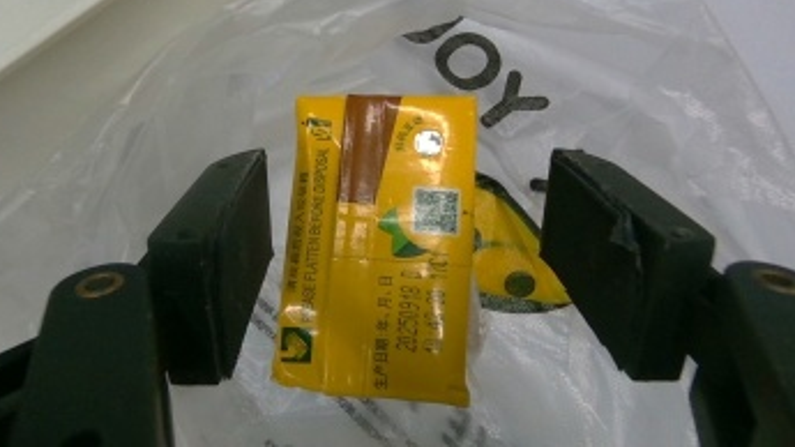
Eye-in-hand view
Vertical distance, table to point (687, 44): 5.6cm
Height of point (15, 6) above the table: 0.0cm
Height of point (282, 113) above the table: 0.0cm
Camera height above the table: 21.0cm
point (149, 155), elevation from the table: 3.1cm
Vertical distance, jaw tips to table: 9.9cm
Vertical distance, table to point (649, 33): 5.6cm
